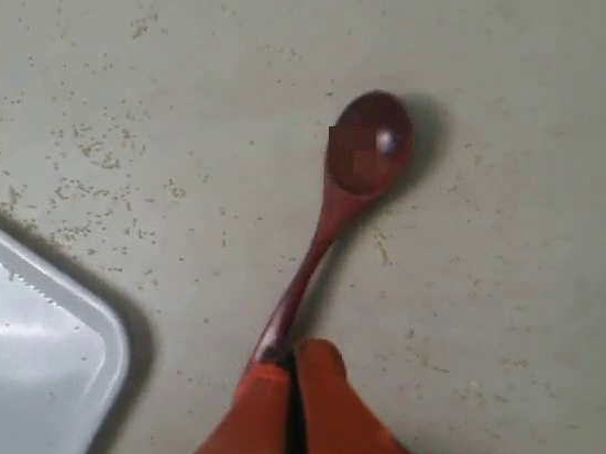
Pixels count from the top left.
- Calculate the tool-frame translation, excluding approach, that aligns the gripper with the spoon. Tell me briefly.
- Roughly 3.8 centimetres right and 3.0 centimetres up.
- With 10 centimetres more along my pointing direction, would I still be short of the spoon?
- Yes.
